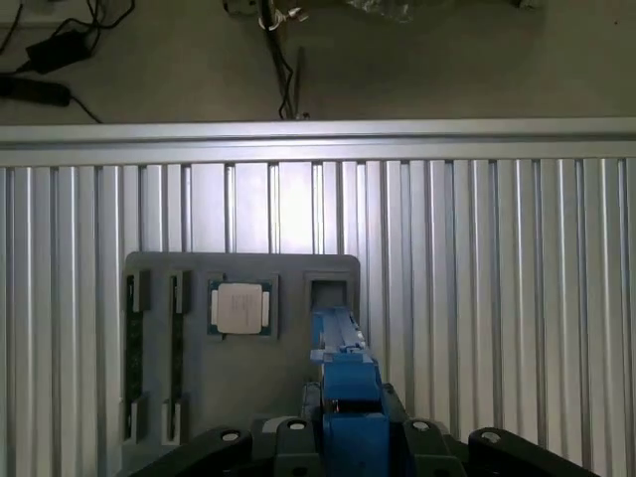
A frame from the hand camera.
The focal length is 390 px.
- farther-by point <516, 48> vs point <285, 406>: 33.7 inches
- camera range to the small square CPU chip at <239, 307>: 12.8 inches
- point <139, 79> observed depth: 47.2 inches
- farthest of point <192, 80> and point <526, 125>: point <192, 80>
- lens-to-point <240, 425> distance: 13.3 inches
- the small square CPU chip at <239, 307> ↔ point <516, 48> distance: 50.4 inches
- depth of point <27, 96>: 46.6 inches
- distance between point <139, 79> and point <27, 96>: 13.5 inches
